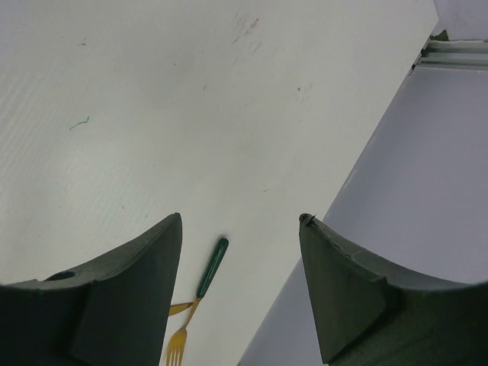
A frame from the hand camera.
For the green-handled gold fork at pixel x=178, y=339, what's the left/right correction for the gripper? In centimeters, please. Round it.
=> Left 8 cm
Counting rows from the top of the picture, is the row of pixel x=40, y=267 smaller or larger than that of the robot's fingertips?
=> Larger
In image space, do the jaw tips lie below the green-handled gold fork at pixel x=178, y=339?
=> No
